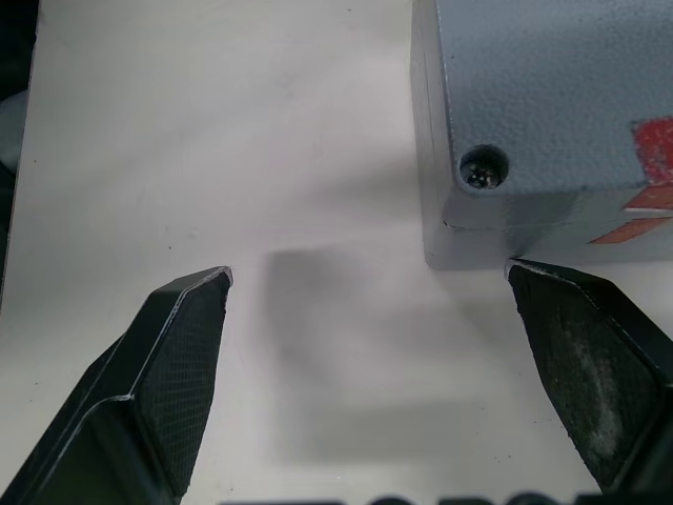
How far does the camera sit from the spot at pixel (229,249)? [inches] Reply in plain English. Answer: The distance from the camera to the spot at pixel (229,249) is 5.6 inches.
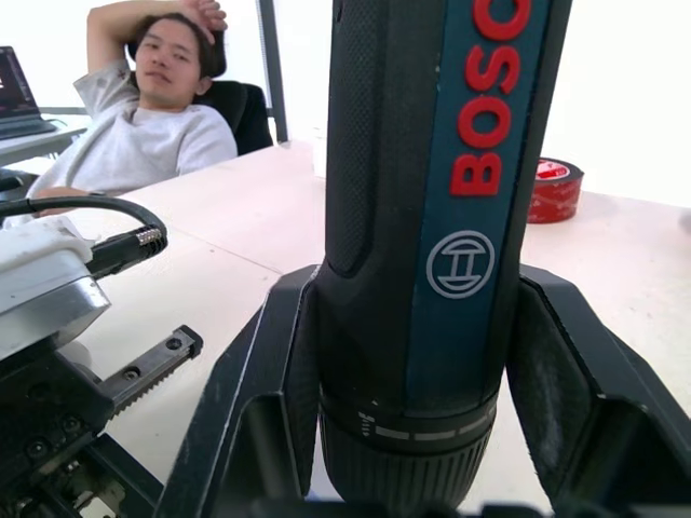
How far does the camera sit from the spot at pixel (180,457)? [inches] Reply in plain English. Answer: The distance from the camera to the spot at pixel (180,457) is 2.2 inches.
